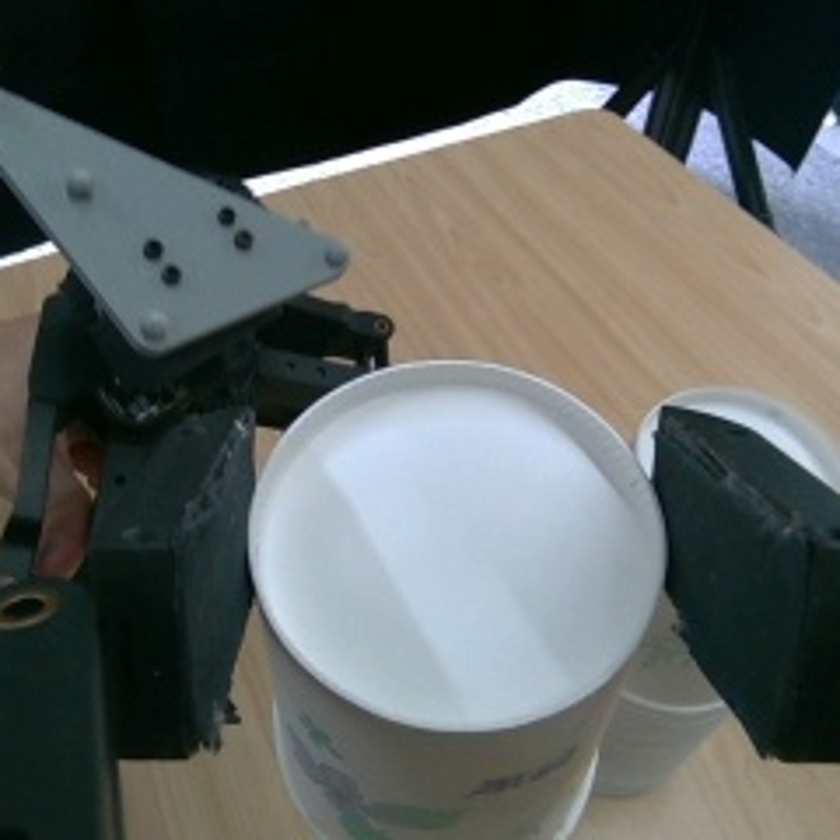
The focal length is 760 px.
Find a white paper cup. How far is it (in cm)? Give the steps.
Position in the image: (456, 537)
Endpoints: (260, 598), (656, 598)
Apparent size = 656 − 260 = 396 px
Real size ≈ 4.4 cm
Distance = focal length × real size / apparent size = 760 × 4.4 / 396 = 8.4 cm
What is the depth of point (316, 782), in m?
0.10
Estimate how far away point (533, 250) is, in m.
0.54
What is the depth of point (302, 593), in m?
0.08
